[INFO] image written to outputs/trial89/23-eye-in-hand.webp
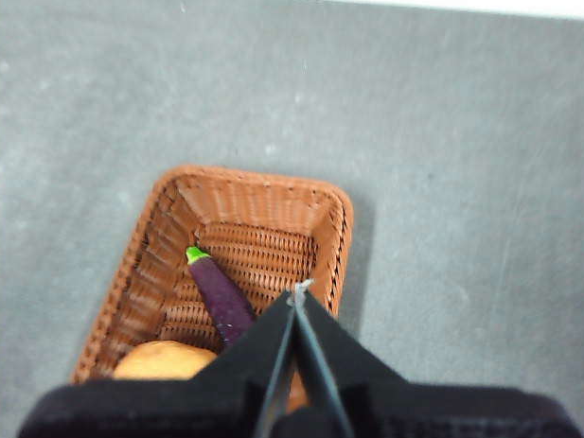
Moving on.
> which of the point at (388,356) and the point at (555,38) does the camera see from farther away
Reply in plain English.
That would be the point at (555,38).
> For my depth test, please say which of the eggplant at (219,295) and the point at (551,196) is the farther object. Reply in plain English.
That would be the point at (551,196).
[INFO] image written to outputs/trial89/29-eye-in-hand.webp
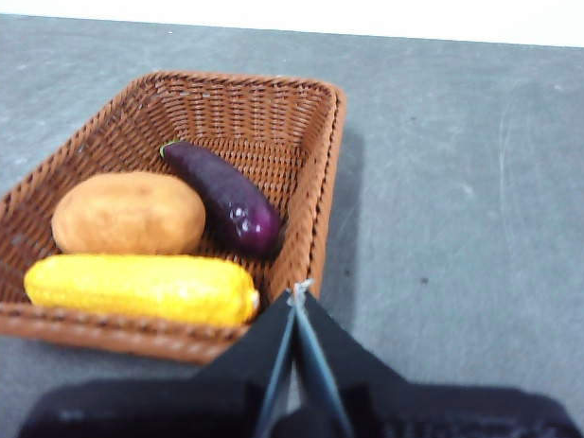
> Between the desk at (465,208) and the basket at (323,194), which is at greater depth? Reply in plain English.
It would be the desk.
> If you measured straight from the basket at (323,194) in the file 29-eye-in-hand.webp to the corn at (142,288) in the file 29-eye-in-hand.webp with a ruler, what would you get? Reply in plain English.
Around 11.6cm.
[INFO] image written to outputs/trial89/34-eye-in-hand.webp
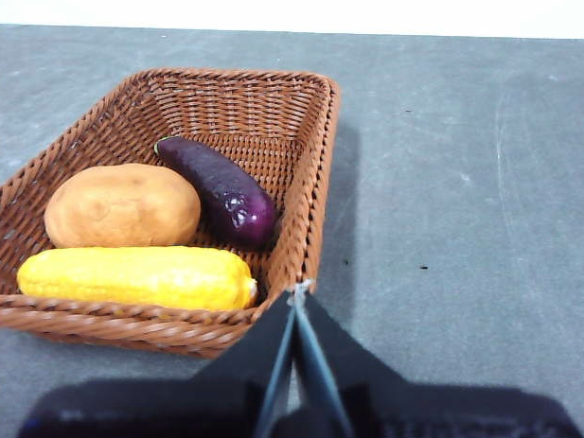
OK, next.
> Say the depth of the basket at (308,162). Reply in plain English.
I'd estimate 29.9cm.
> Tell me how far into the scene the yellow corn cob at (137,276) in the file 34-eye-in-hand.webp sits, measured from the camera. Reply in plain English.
Its depth is about 21.6cm.
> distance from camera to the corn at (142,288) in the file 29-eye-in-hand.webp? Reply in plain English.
22.0cm, roughly.
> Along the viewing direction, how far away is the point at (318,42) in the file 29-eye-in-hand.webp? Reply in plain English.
Approximately 65.2cm.
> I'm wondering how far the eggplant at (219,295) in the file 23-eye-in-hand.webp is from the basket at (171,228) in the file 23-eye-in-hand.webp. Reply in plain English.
They're about 9.0cm apart.
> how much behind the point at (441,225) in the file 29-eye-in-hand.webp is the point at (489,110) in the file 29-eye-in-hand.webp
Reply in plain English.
About 14.6cm.
